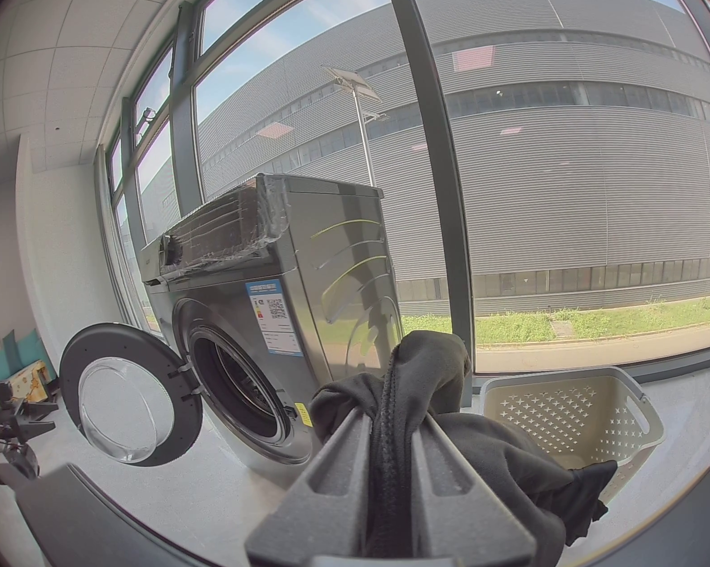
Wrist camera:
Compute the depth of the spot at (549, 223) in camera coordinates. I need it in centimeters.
About 55.5 cm
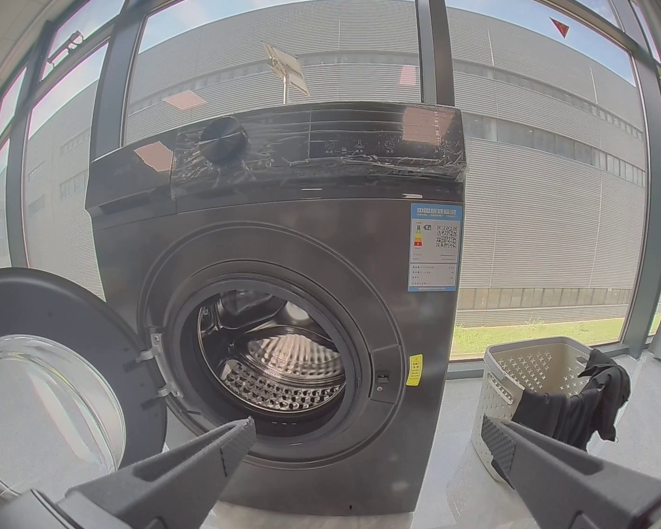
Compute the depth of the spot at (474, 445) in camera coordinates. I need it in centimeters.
About 51.4 cm
